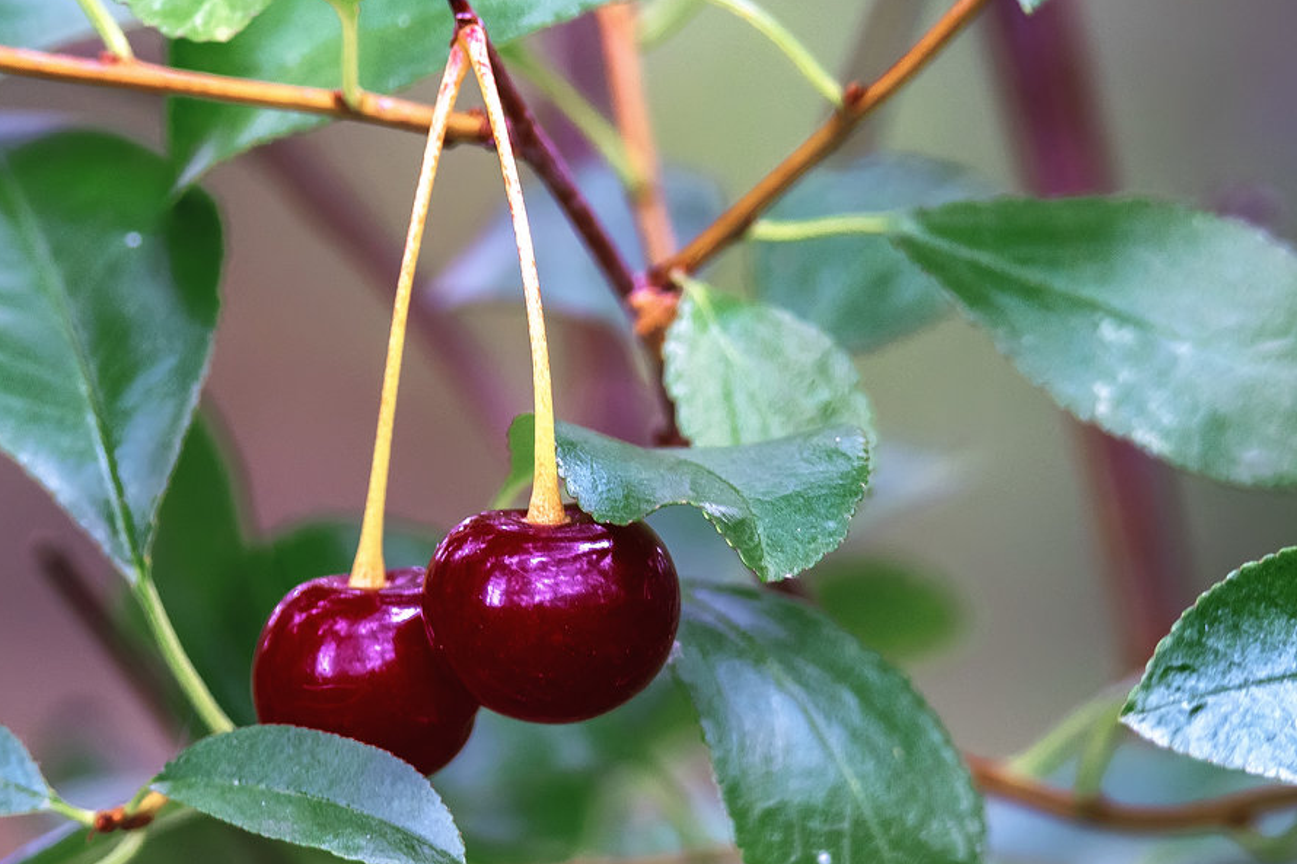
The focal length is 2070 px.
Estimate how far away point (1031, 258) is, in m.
0.19
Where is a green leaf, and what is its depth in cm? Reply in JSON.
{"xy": [418, 16], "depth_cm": 19.2}
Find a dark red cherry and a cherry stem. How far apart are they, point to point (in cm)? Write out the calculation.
Dark red cherry: at (551, 612), depth ≈ 14.7 cm
Cherry stem: at (397, 335), depth ≈ 15.7 cm
Difference across the image ≈ 2.3 cm
Depth difference = 15.7 - 14.7 = 1.0 cm
Straight-line distance = √(difference across the image² + depth difference²) = √(2.3² + 1.0²) = 2.5 cm
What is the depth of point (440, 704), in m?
0.16
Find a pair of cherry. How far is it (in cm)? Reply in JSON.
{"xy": [472, 637], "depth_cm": 14.9}
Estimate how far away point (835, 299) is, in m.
0.25
